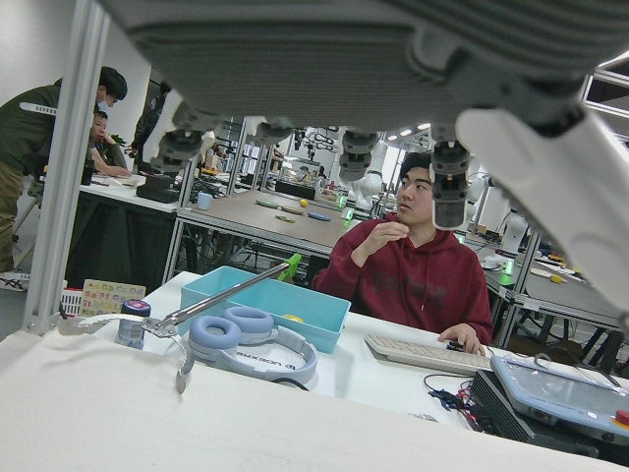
Distance of the spot at pixel (97,444) from the lens? Don't use digits.

Seventeen inches

Tell me the distance from the viewpoint to the spot at pixel (351,53). Don't use digits.

Three inches

State how much farther from the camera the spot at pixel (519,448) is than the spot at pixel (93,49). Don't use digits.

Three inches

Camera-to-spot at pixel (611,27) range? Don't use digits.

Three inches

Which one is deeper in the image, the spot at pixel (370,103) or the spot at pixel (307,418)?

The spot at pixel (307,418)

